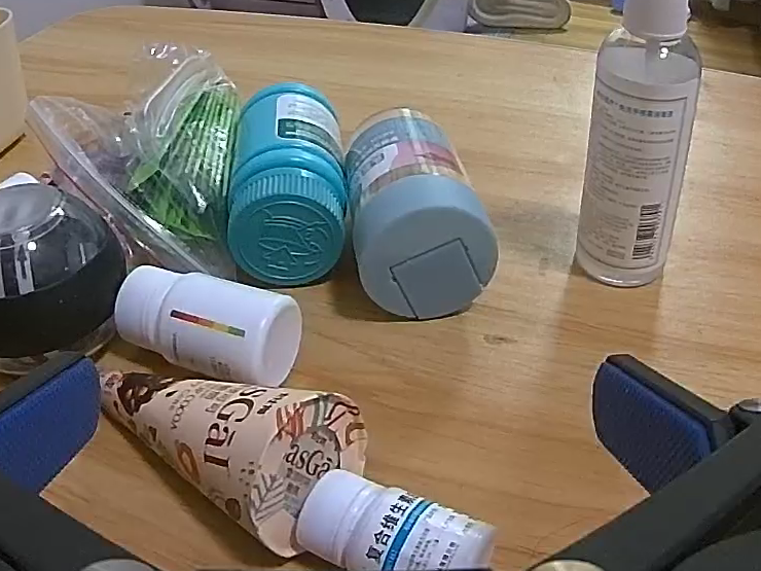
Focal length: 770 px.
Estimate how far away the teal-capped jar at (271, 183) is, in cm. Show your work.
True size ≈ 4.4 cm
Edges: (231, 182), (346, 186)
Apparent size = √((346 - 231)² + (186 - 182)²) = 115 px
Depth = focal length · true size / apparent size = 770 · 4.4 / 115 = 29.5 cm
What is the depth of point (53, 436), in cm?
11.0
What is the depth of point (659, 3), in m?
0.236
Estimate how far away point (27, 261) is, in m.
0.242
